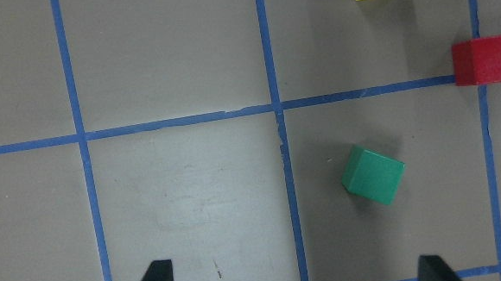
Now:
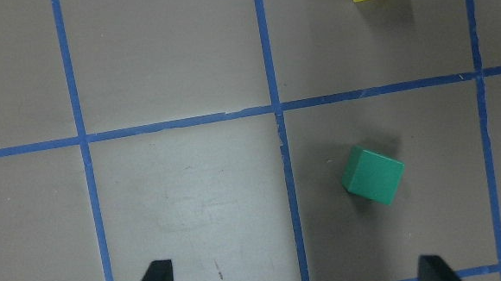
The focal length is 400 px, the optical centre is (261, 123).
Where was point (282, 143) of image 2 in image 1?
[281, 142]
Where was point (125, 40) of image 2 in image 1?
[124, 38]
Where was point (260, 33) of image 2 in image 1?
[261, 31]
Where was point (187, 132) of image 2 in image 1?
[187, 130]
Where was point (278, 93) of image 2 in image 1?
[278, 92]
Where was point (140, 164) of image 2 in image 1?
[139, 162]
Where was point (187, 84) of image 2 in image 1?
[186, 83]
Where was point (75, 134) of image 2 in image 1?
[74, 132]
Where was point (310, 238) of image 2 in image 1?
[310, 237]
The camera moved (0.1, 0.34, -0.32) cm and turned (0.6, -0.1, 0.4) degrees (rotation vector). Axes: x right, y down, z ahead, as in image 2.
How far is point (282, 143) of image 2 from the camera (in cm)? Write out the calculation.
Same point in image 1: (281, 142)
Lens distortion: small
Corrected for the turn = (281, 142) rotated by (-0.6, 0.1, -0.4) degrees = (282, 146)
Disparity in y = 146 - 143 = 3 px, too small to triangulate
Depth ≈ 48.2 cm
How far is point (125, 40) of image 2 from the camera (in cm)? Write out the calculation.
Same point in image 1: (124, 38)
Lens distortion: small
Corrected for the turn = (124, 38) rotated by (-0.6, 0.1, -0.4) degrees = (124, 43)
Disparity in y = 43 - 40 = 3 px, too small to triangulate
Depth ≈ 47.7 cm
